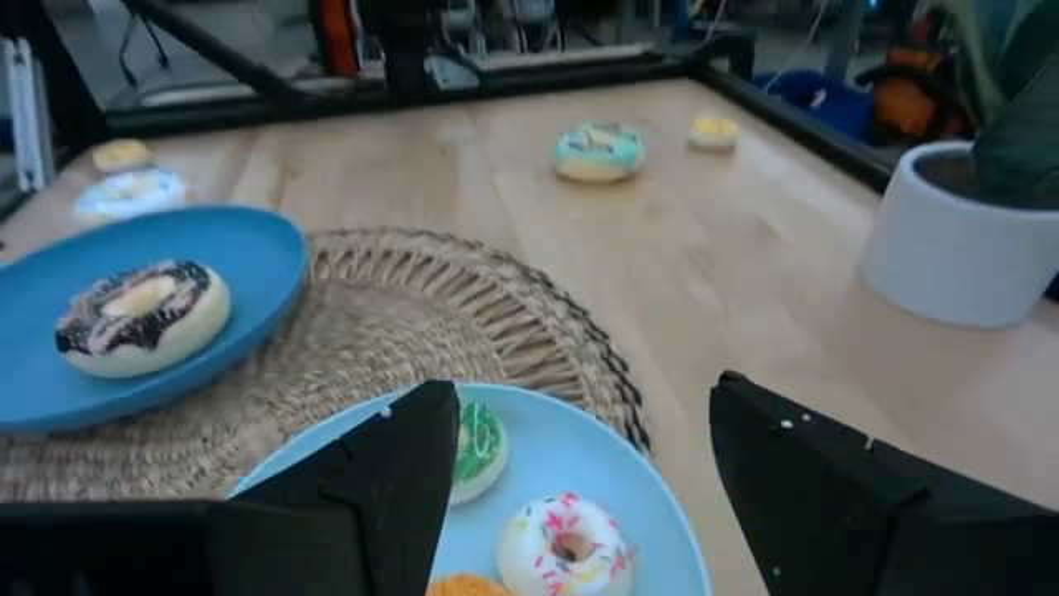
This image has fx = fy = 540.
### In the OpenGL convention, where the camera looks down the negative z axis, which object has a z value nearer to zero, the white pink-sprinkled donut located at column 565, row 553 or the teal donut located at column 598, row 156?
the white pink-sprinkled donut

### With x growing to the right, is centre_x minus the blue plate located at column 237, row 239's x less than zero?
no

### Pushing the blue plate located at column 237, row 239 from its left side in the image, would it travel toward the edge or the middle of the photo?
the middle

